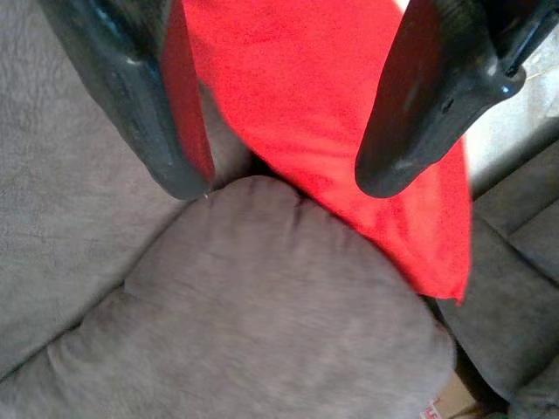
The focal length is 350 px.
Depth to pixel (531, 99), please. Looks like 85.9 cm.
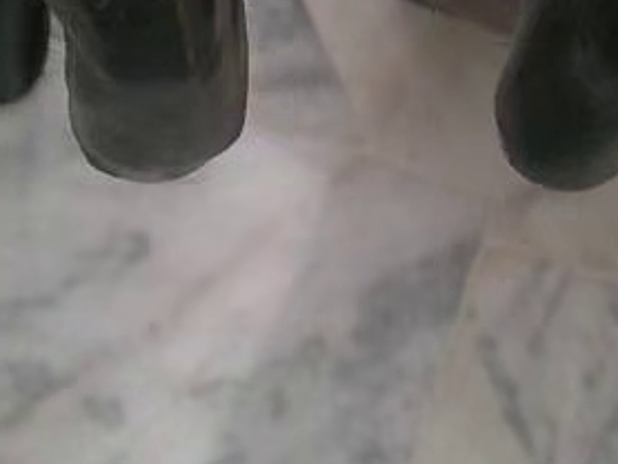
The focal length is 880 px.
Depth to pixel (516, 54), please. Looks like 9.4 cm.
